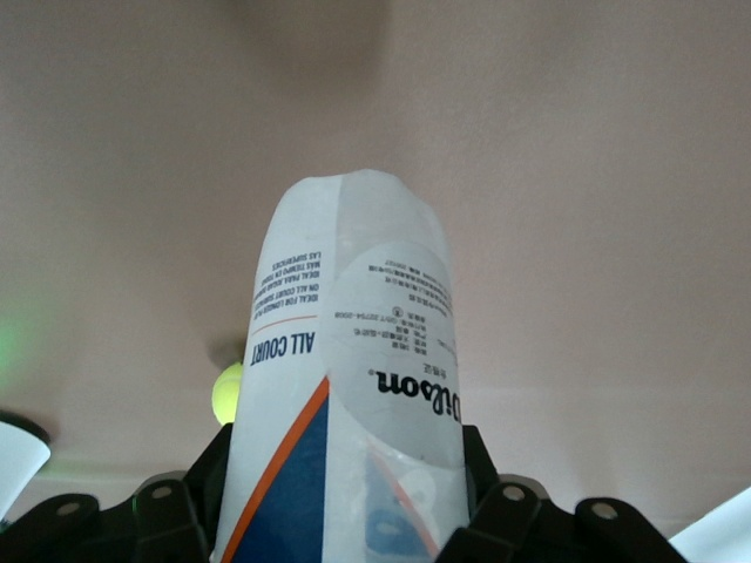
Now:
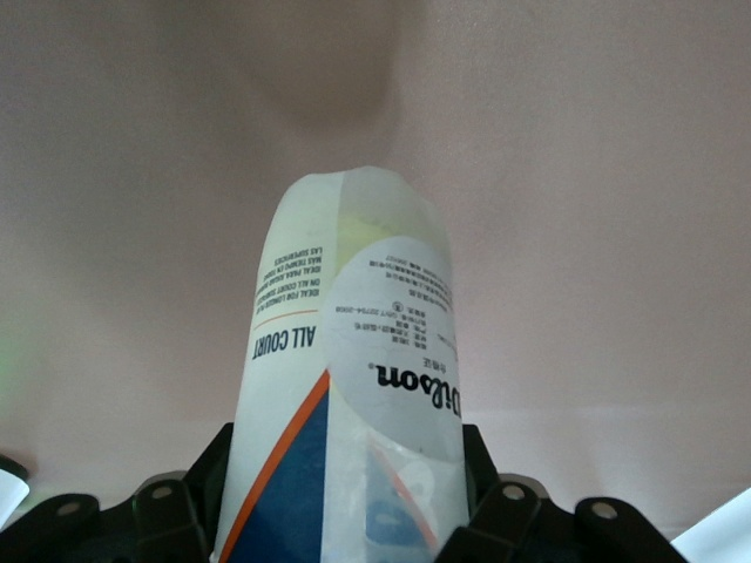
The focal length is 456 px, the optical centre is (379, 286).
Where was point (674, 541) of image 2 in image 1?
[676, 537]
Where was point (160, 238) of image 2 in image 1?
[205, 193]
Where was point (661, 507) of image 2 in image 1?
[670, 497]
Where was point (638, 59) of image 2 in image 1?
[695, 19]
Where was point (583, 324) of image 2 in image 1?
[612, 298]
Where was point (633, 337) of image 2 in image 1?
[659, 314]
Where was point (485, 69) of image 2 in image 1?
[541, 27]
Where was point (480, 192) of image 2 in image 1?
[524, 156]
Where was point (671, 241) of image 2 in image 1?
[708, 213]
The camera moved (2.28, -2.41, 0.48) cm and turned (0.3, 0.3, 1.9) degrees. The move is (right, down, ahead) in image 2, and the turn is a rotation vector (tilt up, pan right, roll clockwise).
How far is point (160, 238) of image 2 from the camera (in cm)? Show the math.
In image 1: (205, 193)
Lens distortion: small
Without the rotation = (205, 193) rotated by (-0.3, -0.3, -1.9) degrees = (199, 201)
Shift in x = 199 - 160 = 39 px
Pixels from centre = 199 - 379 = -180 px
Depth = (focal length * move right - pixels from centre * move ahead) / shift = (456 * 2.28 - (-180) * 0.48) / 39 = (1039.68 - (-86.4)) / 39 = 1126.08 / 39 = 28.9 cm
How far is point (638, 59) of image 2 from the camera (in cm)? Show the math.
In image 1: (695, 19)
Lens distortion: small
Without the rotation = (695, 19) rotated by (-0.3, -0.3, -1.9) degrees = (682, 13)
Shift in y = 13 - 59 = -46 px
Pixels from centre = 13 - 286 = -273 px
Depth = (focal length * move down - pixels from centre * move ahead) / shift = (456 * (-2.41) - (-273) * 0.48) / (-46) = (-1098.96 - (-131.04)) / (-46) = -967.92 / (-46) = 21.0 cm
